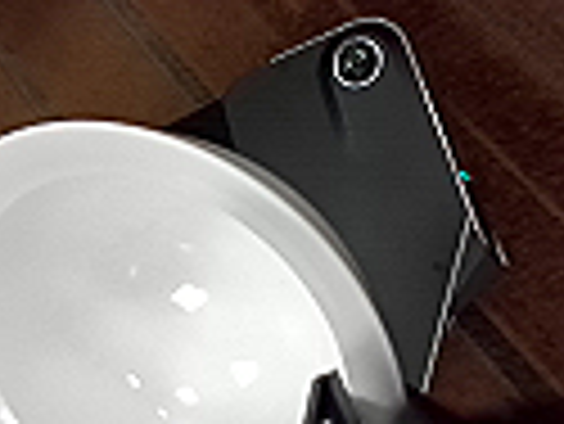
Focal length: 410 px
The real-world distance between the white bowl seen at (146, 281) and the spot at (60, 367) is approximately 5cm.
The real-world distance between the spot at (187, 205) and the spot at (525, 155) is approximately 64cm.
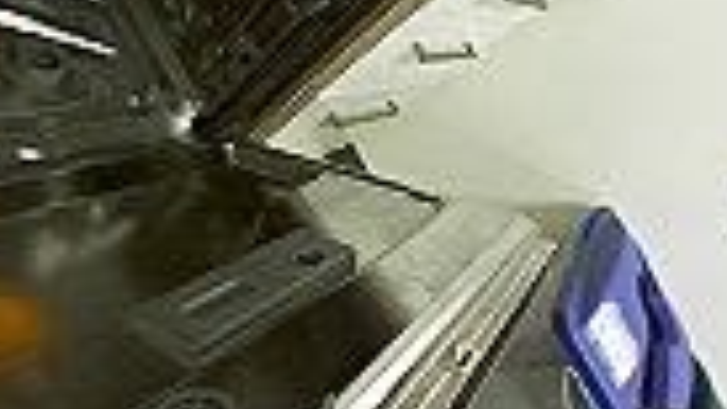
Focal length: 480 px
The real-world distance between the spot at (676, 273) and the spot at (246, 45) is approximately 89cm.
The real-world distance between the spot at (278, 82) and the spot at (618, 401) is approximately 67cm.
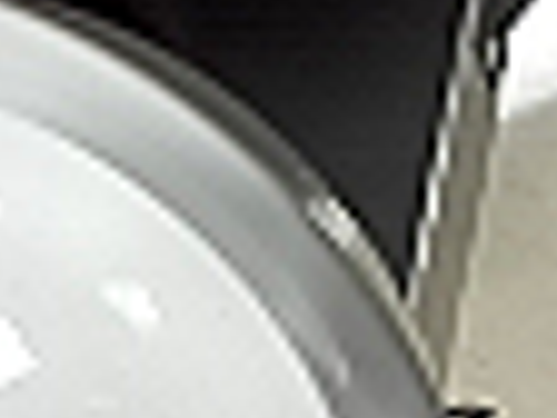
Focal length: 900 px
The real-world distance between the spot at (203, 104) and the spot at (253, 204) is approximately 2cm.
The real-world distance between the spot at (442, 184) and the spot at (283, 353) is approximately 28cm.
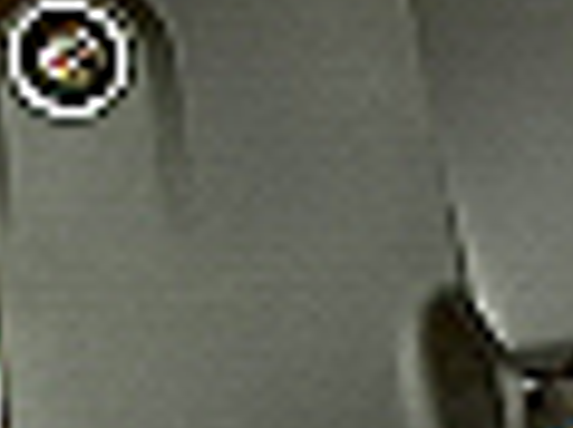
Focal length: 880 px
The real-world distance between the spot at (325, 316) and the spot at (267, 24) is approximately 14cm.
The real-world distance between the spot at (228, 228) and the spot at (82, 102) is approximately 9cm.
